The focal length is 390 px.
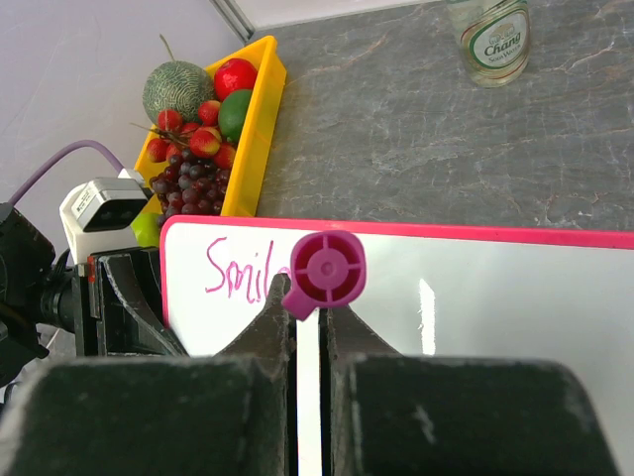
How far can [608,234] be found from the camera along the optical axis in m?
0.13

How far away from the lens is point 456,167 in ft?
1.28

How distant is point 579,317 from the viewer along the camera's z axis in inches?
5.42

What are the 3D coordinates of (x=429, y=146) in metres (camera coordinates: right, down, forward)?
(0.124, -0.100, 0.418)

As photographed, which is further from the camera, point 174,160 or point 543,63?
point 174,160

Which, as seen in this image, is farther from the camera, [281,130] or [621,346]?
[281,130]

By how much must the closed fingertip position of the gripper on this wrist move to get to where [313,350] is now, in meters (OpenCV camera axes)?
(0.001, 0.042, 0.060)

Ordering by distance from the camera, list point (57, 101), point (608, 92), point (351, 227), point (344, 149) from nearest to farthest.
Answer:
point (351, 227) → point (608, 92) → point (344, 149) → point (57, 101)

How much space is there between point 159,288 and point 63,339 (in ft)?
1.40

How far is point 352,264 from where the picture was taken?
9.2cm

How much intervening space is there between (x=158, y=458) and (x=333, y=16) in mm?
736

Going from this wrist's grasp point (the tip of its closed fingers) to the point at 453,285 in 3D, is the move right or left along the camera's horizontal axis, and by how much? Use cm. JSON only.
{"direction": "right", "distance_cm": 6.1}

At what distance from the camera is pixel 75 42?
0.63m

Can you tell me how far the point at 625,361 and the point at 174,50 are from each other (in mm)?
826

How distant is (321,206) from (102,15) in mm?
530

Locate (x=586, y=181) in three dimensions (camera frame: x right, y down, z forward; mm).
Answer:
(225, -47, 317)

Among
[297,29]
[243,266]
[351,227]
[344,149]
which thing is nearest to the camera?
[351,227]

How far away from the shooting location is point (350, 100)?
522mm

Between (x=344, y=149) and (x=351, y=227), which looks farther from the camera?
(x=344, y=149)

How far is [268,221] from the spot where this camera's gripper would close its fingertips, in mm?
92

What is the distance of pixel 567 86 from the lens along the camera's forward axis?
36.6 centimetres

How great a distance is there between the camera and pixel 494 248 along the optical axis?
15.5 centimetres

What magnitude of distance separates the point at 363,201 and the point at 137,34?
0.56 metres

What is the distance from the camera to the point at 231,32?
0.82 metres

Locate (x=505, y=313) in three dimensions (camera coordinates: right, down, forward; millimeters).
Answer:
(75, 30, 152)

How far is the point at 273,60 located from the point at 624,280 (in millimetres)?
561

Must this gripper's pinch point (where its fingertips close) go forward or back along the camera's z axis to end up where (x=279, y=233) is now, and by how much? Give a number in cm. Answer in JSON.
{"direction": "forward", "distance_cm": 7.9}
